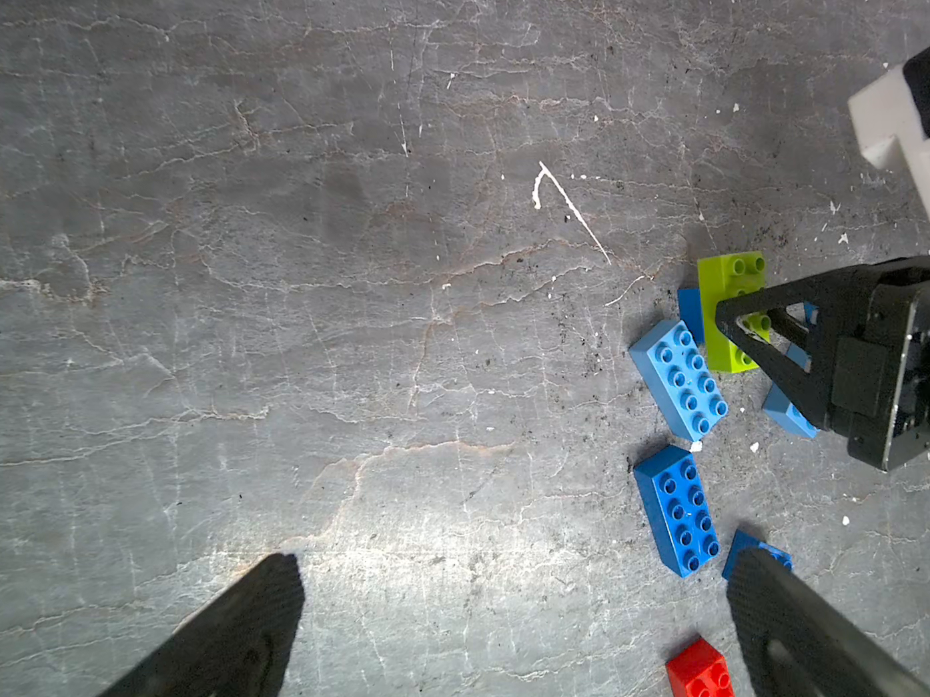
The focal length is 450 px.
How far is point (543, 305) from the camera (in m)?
0.255
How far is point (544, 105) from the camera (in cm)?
25.5
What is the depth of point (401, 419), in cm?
22.9
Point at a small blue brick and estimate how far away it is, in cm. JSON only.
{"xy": [669, 483], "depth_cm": 26.2}
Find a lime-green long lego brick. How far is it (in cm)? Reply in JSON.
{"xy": [731, 275], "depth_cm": 25.7}
